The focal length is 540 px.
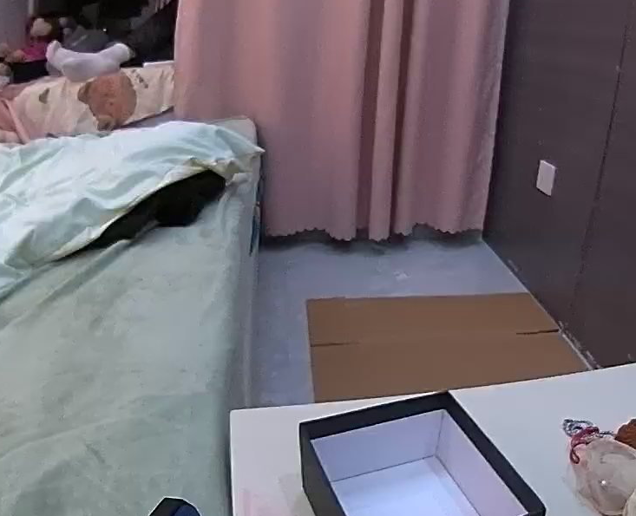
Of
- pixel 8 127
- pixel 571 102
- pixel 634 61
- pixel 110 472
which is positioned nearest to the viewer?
pixel 110 472

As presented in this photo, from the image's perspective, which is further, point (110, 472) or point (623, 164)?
point (623, 164)

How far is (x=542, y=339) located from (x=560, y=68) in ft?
2.520

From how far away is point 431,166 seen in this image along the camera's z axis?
1.757 metres

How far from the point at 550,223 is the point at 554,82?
1.362ft

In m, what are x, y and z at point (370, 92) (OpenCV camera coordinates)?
(0.149, -0.527, 1.633)

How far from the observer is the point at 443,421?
337 mm

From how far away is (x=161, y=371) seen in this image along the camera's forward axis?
462 millimetres

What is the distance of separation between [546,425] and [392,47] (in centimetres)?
141.4

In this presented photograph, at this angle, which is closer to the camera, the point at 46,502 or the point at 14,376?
the point at 46,502

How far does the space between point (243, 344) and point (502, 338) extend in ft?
2.963

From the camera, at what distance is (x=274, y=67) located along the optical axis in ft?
5.241

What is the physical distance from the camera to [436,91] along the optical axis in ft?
5.437

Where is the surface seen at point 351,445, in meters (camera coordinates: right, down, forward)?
(0.020, 0.119, 0.326)

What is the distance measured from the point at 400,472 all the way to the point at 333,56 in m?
1.464

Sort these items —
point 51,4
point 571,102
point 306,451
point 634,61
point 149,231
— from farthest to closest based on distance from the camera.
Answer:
point 51,4, point 571,102, point 634,61, point 149,231, point 306,451

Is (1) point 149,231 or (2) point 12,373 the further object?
(1) point 149,231

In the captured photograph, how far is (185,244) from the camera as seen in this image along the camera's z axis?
2.473ft

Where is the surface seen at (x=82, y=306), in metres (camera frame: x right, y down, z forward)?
(-0.277, 0.046, 0.582)

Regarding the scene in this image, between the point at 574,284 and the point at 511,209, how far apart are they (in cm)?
46.7

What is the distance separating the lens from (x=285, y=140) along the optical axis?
169.2cm

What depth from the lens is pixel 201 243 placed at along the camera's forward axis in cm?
75.5

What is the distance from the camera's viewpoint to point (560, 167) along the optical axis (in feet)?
4.448
